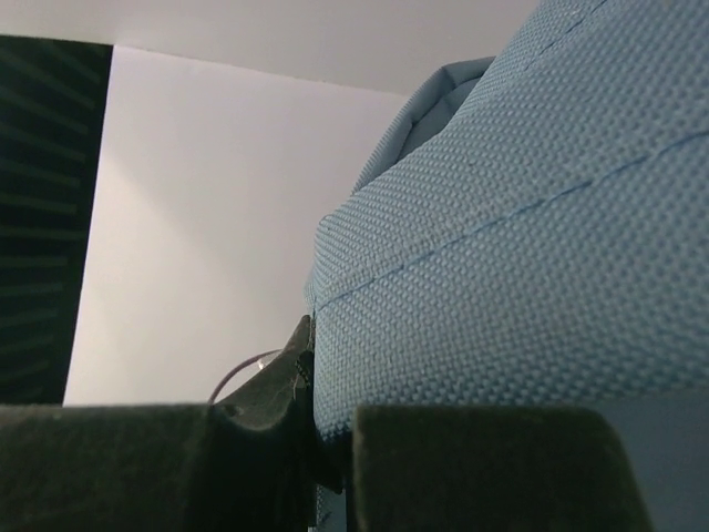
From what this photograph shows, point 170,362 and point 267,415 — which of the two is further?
point 170,362

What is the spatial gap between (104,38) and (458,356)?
95.5 cm

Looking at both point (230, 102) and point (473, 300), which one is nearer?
point (473, 300)

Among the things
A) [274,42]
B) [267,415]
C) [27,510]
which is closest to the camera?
[27,510]

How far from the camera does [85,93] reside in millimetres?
2595

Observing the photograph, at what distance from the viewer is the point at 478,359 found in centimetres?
7.2

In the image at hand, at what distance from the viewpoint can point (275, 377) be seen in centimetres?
9.1

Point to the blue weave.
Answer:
(532, 222)

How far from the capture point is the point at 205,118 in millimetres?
836

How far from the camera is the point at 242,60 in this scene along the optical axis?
77.8 centimetres

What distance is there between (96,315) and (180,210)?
0.906ft

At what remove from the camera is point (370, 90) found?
0.82 metres

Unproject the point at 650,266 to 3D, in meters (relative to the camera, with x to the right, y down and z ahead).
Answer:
(0.043, 0.000, 0.063)

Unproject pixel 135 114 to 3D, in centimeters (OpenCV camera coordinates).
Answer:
(-43.5, -30.2, 84.1)

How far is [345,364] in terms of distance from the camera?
8.5 centimetres

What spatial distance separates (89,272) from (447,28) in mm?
793

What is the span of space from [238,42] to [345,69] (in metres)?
0.18

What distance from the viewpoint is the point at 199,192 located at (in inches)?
33.26
